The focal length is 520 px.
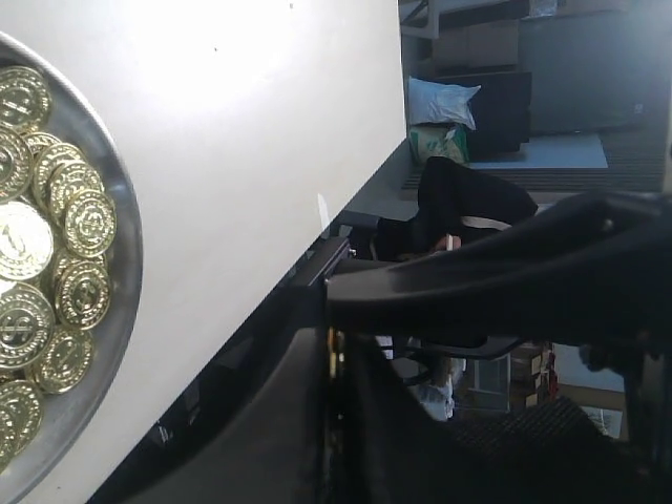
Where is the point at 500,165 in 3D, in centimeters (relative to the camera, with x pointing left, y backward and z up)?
(-119.6, -373.5, 45.5)

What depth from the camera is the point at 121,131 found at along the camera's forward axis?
288 mm

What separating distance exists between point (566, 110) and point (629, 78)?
41.0cm

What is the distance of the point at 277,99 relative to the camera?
45.2 centimetres

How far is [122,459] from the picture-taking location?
0.30 metres

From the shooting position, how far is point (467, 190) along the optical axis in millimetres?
1678

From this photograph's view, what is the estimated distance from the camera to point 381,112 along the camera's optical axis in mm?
740

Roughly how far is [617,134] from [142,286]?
3.88m

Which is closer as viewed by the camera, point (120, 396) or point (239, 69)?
point (120, 396)

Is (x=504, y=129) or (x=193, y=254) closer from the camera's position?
(x=193, y=254)

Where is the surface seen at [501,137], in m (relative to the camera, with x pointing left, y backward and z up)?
(-1.198, -3.721, 0.656)

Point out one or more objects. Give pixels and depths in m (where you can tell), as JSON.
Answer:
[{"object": "plate", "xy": [131, 252], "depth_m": 0.281}, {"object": "gold coin", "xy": [333, 353]}]

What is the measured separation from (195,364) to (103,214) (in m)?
0.14

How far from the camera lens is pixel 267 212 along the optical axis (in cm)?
44.3

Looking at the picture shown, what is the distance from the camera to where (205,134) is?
1.177 feet

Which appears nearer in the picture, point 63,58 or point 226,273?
point 63,58

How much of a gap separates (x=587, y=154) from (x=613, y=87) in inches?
17.96

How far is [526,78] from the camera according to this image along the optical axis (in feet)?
11.60
